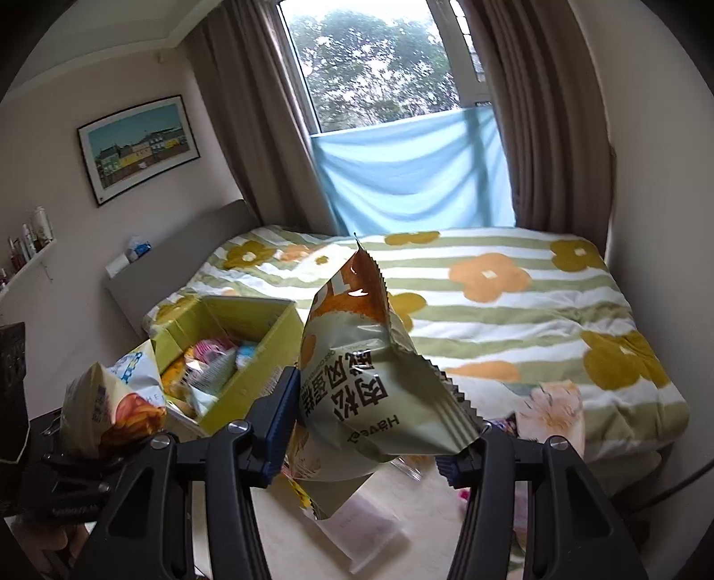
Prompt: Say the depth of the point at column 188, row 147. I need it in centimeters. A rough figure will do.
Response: 128 centimeters.

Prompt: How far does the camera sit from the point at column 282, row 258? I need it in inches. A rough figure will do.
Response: 56 inches.

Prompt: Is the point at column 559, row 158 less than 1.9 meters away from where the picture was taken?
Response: Yes.

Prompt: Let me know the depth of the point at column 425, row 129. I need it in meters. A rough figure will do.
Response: 1.19 meters.

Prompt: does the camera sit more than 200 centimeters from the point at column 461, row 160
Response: No.

